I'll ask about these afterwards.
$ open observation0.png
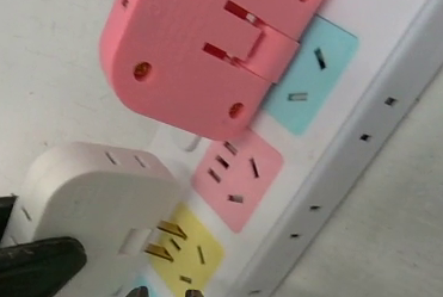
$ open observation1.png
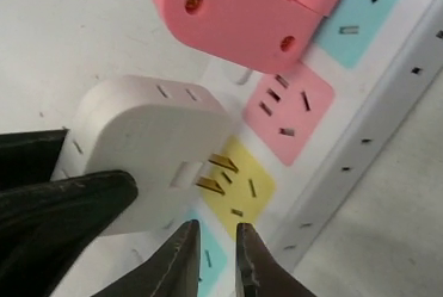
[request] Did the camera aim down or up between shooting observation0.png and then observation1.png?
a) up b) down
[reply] b) down
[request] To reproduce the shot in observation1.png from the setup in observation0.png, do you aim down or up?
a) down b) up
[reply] a) down
